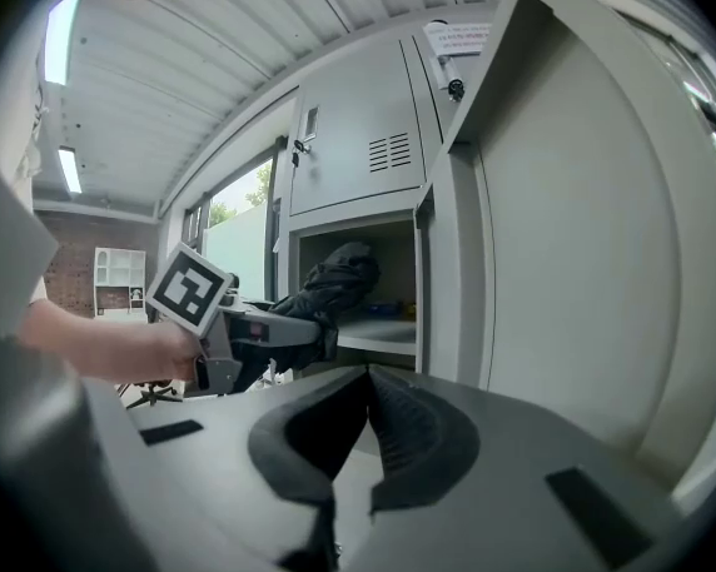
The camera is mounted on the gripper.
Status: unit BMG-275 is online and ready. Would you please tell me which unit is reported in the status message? Unit BMG-275
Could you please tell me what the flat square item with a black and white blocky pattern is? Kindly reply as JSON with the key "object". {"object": "fiducial marker"}
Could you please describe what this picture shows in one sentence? In a bright room, a person's arm is next to a hand-held gripper that holds a bundle of dark fabric at an open compartment of a grey locker, with another gripper's black jaws in the foreground.
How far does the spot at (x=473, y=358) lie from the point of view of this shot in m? 0.103
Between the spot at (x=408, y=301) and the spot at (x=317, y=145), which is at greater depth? spot at (x=408, y=301)
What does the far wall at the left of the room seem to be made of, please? It seems to be made of brick.
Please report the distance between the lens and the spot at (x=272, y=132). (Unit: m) 1.269
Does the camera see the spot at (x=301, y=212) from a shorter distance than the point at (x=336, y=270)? No.
